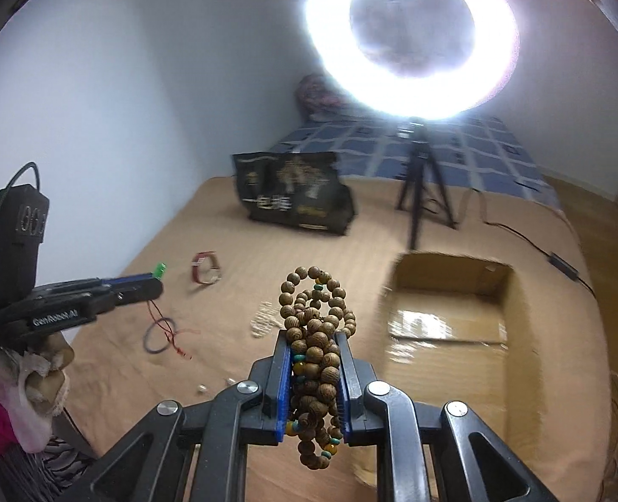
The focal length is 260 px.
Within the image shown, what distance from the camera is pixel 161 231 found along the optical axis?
0.615 m

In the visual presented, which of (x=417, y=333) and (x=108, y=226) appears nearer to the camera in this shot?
(x=417, y=333)

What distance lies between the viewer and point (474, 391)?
21.3 cm

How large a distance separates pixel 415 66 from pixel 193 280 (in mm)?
467

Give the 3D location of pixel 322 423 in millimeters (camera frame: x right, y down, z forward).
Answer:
(6, 71, 91)

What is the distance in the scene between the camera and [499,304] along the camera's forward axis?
0.278m

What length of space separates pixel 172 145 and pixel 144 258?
1.045 feet

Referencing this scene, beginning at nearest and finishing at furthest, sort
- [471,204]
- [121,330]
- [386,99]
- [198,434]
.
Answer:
[198,434]
[386,99]
[121,330]
[471,204]

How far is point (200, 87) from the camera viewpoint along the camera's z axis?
63.3 centimetres

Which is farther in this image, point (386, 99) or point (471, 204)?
point (471, 204)

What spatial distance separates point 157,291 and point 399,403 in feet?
0.603

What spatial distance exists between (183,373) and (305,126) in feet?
3.726

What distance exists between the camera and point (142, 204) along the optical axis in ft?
1.854

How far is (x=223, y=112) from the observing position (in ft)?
2.443

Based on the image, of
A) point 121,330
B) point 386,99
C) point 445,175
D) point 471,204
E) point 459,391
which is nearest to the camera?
point 459,391

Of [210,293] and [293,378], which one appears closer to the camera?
[293,378]

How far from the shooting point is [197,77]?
0.612m

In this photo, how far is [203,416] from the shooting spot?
0.063m

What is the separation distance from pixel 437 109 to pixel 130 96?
0.662 m

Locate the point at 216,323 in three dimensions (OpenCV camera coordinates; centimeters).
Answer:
(-14.0, 10.8, 36.5)

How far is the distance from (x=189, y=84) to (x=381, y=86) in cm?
59.9

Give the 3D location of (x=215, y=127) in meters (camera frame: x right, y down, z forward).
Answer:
(-0.296, -0.400, 0.735)

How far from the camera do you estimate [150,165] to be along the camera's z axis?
0.565 metres
